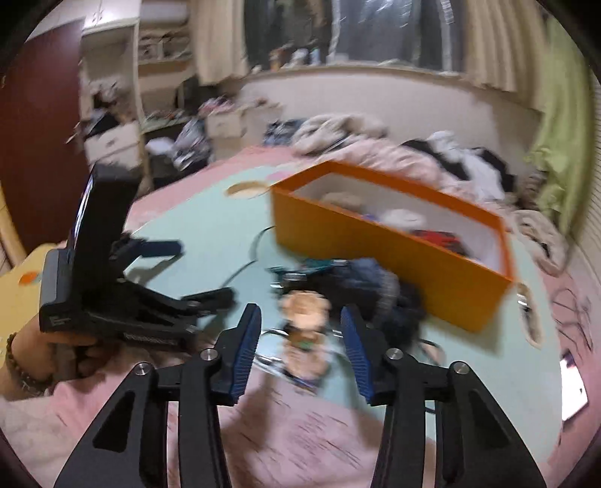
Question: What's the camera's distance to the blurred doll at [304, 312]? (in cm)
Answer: around 15.9 cm

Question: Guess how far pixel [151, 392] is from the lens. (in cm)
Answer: around 5.3 cm

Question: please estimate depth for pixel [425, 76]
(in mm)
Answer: around 872 mm

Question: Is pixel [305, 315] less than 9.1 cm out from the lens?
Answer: no

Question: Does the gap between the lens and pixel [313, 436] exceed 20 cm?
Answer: no

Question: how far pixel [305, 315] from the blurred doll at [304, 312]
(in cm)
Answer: around 0.3 cm

